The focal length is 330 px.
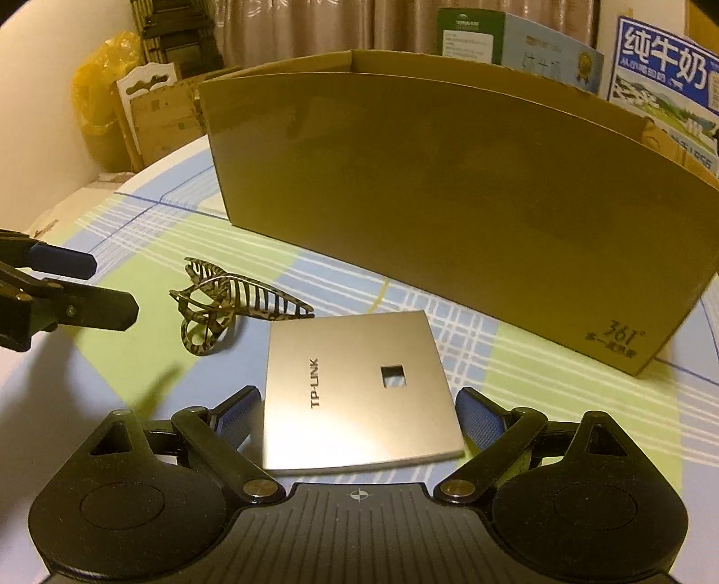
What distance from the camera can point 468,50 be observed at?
12.18 inches

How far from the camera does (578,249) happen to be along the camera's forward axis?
0.440ft

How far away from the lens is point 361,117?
14.7 centimetres

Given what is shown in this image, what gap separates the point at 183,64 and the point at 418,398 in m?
1.917

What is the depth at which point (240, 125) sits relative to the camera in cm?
18.7

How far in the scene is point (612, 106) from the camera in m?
0.201

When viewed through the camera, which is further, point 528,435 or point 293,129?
point 293,129

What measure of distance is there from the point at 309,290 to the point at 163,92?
3.829ft

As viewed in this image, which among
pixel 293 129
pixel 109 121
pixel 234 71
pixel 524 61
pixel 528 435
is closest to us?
pixel 528 435

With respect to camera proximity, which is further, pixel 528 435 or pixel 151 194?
pixel 151 194

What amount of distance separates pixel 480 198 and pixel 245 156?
157mm

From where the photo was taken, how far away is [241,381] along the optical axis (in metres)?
0.166

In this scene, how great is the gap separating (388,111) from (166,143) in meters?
1.220

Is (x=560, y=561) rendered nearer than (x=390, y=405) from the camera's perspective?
Yes

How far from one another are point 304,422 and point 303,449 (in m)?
0.015

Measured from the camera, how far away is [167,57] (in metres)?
1.098

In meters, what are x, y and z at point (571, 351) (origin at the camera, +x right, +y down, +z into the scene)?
(0.129, 0.024, 0.175)

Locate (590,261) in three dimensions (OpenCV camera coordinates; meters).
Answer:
(0.112, -0.024, 0.134)

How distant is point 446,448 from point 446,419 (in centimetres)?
1.6

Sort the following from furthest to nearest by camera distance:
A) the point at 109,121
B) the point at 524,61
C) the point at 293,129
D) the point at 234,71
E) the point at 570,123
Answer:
the point at 109,121, the point at 234,71, the point at 524,61, the point at 293,129, the point at 570,123

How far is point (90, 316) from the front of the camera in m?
0.113

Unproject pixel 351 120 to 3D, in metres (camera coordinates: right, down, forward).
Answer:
(-0.004, -0.097, 0.151)

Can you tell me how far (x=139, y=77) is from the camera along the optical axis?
36.26 inches
